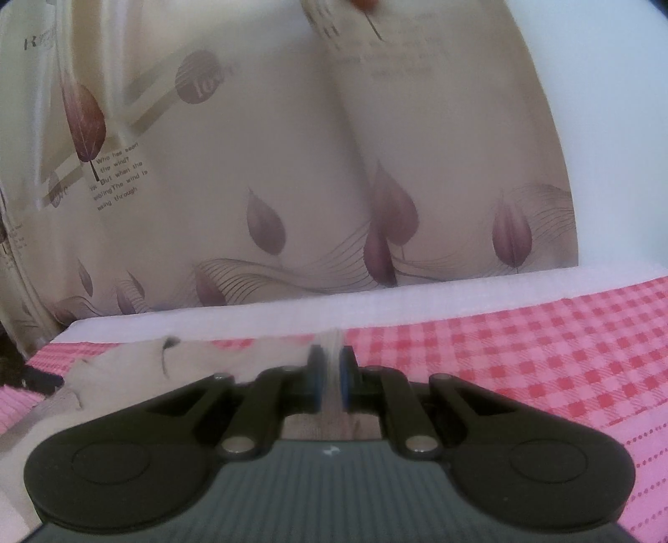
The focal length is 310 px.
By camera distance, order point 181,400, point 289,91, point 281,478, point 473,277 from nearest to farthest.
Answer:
point 281,478 → point 181,400 → point 289,91 → point 473,277

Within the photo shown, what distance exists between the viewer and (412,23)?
232mm

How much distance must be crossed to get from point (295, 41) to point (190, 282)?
38.4cm

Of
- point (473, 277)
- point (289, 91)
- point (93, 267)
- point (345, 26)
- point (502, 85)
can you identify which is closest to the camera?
point (345, 26)

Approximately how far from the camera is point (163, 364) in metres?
0.326

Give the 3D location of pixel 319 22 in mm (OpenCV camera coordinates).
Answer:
(-15, -259, 234)

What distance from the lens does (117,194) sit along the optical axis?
0.382m

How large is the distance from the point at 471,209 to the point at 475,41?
7.74 inches

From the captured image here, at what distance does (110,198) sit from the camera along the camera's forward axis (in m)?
0.377

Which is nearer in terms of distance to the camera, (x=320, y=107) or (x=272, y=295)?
(x=320, y=107)

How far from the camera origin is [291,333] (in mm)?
342

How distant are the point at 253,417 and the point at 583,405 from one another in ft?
0.711

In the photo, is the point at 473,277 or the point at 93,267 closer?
the point at 473,277

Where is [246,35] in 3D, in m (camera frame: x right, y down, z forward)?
(-0.107, -0.299, 0.283)

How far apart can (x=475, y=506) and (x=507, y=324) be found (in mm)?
265

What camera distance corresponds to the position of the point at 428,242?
33.3cm

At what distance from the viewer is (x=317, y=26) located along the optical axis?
0.239 metres

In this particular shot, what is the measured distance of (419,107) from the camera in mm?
268

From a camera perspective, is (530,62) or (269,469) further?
(530,62)

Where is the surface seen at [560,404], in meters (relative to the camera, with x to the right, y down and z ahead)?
(0.157, 0.087, 0.161)

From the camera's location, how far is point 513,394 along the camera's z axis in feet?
0.613

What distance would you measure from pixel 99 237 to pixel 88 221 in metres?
0.046

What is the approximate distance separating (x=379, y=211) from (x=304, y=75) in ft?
0.600
